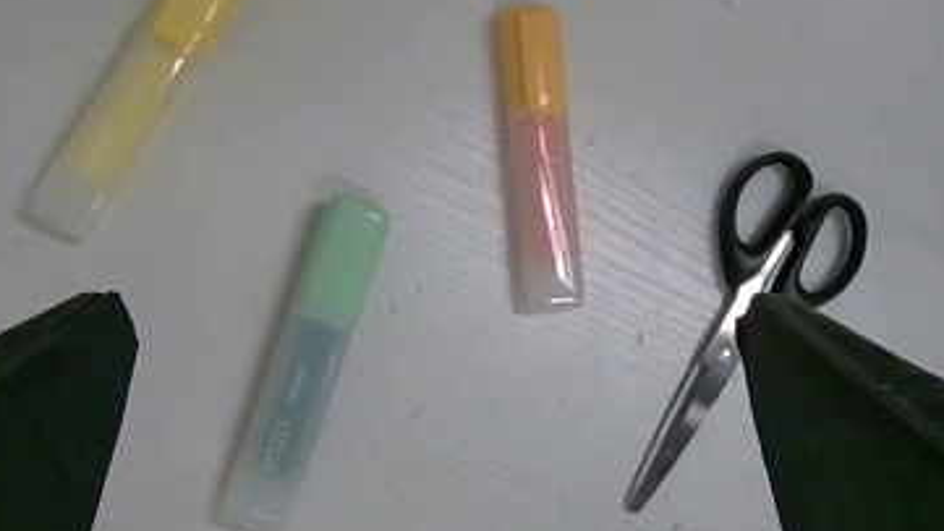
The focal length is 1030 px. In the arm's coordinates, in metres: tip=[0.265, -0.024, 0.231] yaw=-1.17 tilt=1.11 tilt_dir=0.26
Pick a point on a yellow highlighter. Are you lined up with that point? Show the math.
Yellow highlighter: at (105, 147)
Going straight down, the gripper lands at: (295, 371)
Gap right in the picture ≈ -0.066 m
Gap up in the picture ≈ 0.075 m
Picture right, in the arm's axes = (cos(yaw), sin(yaw)) = (cos(-1.17), sin(-1.17)) = (0.390, -0.921)
Picture up, in the arm's axes = (-sin(yaw), cos(yaw)) = (0.921, 0.390)
Move = gap right × picture right + gap up × picture up = -0.066 × (0.390, -0.921) + 0.075 × (0.921, 0.390) = (0.043, 0.090) m
Goal = tip + move = (0.265, -0.024) + (0.043, 0.090) = (0.308, 0.066) m
Length of the move = √(0.043² + 0.090²) = 0.100 m
Lined up (within 0.02 m)? 0.100 ≥ 0.02, so no
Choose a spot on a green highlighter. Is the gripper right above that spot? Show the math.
Green highlighter: at (349, 234)
Going straight down, the gripper lands at: (295, 371)
Gap right in the picture ≈ 0.017 m
Gap up in the picture ≈ 0.047 m
Picture right, in the arm's axes = (cos(yaw), sin(yaw)) = (cos(-1.17), sin(-1.17)) = (0.390, -0.921)
Picture up, in the arm's axes = (-sin(yaw), cos(yaw)) = (0.921, 0.390)
Move = gap right × picture right + gap up × picture up = 0.017 × (0.390, -0.921) + 0.047 × (0.921, 0.390) = (0.050, 0.003) m
Goal = tip + move = (0.265, -0.024) + (0.050, 0.003) = (0.315, -0.021) m
Length of the move = √(0.050² + 0.003²) = 0.050 m
Lined up (within 0.02 m)? 0.050 ≥ 0.02, so no
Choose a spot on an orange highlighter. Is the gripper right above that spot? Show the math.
Orange highlighter: at (547, 260)
Going straight down, the gripper lands at: (295, 371)
Gap right in the picture ≈ 0.093 m
Gap up in the picture ≈ 0.042 m
Picture right, in the arm's axes = (cos(yaw), sin(yaw)) = (cos(-1.17), sin(-1.17)) = (0.390, -0.921)
Picture up, in the arm's axes = (-sin(yaw), cos(yaw)) = (0.921, 0.390)
Move = gap right × picture right + gap up × picture up = 0.093 × (0.390, -0.921) + 0.042 × (0.921, 0.390) = (0.075, -0.069) m
Goal = tip + move = (0.265, -0.024) + (0.075, -0.069) = (0.340, -0.093) m
Length of the move = √(0.075² + (-0.069)²) = 0.102 m
Lined up (within 0.02 m)? 0.102 ≥ 0.02, so no
